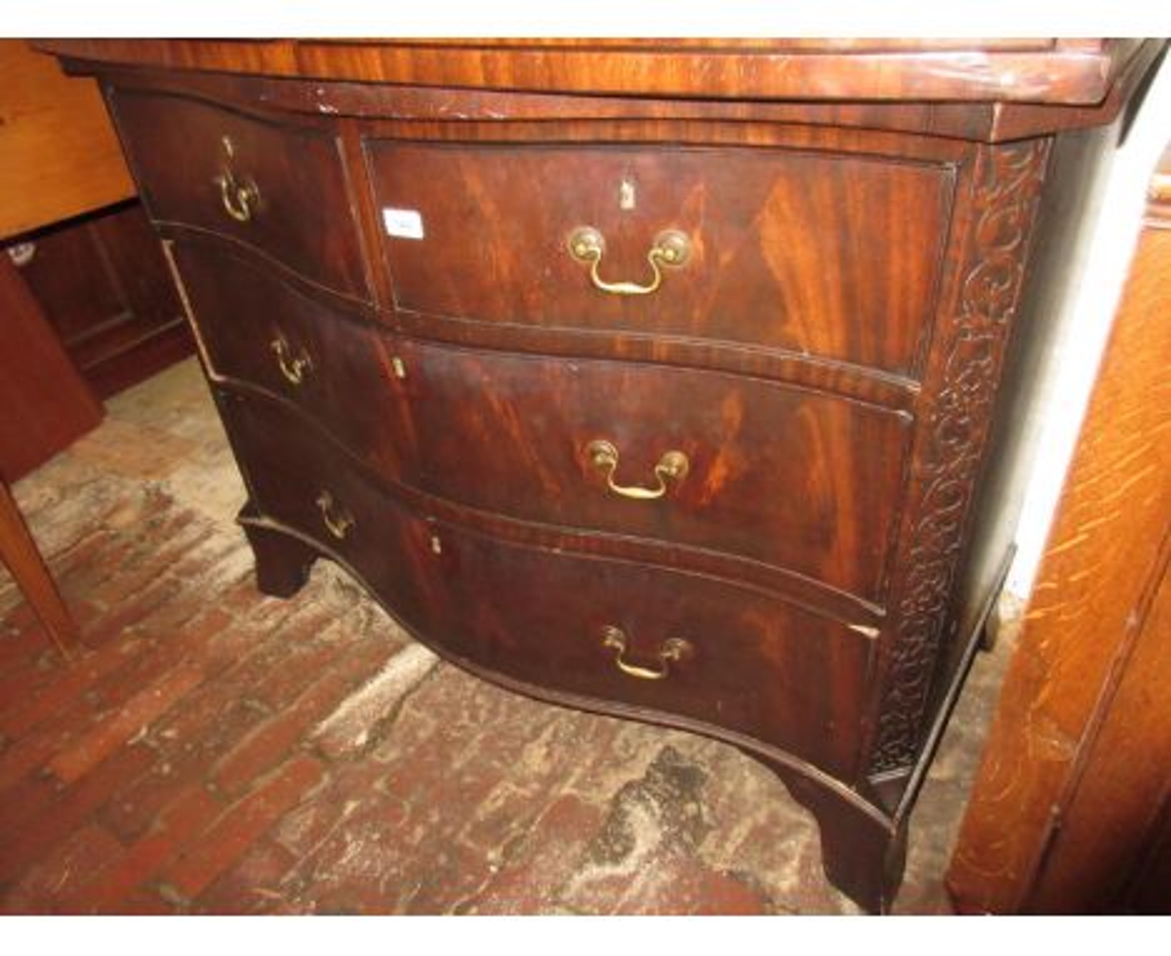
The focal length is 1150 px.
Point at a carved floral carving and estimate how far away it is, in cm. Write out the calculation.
Pixel: (959, 436)
Opposite edges: (884, 772), (1019, 146)
Size in pixels = sqrt((1019 - 884)^2 + (772 - 146)^2) = 640 px
Actual size ≈ 55.0 cm
Distance = focal length * actual size / size in pixels = 1150 * 55.0 / 640 = 98.8 cm
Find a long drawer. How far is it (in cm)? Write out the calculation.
Pixel: (576, 434)
Opposite edges: (201, 334), (897, 514)
Size in pixels = sqrt((897 - 201)^2 + (514 - 334)^2) = 719 px
Actual size ≈ 73.8 cm
Distance = focal length * actual size / size in pixels = 1150 * 73.8 / 719 = 118.0 cm
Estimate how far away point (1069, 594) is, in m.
1.037
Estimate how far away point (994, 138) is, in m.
0.842
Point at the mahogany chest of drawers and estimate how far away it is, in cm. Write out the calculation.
Pixel: (634, 356)
Opposite edges: (56, 48), (1002, 499)
Size in pixels = sqrt((1002 - 56)^2 + (499 - 48)^2) = 1048 px
Actual size ≈ 101.5 cm
Distance = focal length * actual size / size in pixels = 1150 * 101.5 / 1048 = 111.4 cm
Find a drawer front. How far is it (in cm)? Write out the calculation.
Pixel: (571, 609)
Opposite edges: (251, 484), (856, 719)
Size in pixels = sqrt((856 - 251)^2 + (719 - 484)^2) = 649 px
Actual size ≈ 76.8 cm
Distance = focal length * actual size / size in pixels = 1150 * 76.8 / 649 = 136.1 cm
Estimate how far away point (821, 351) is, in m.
1.013
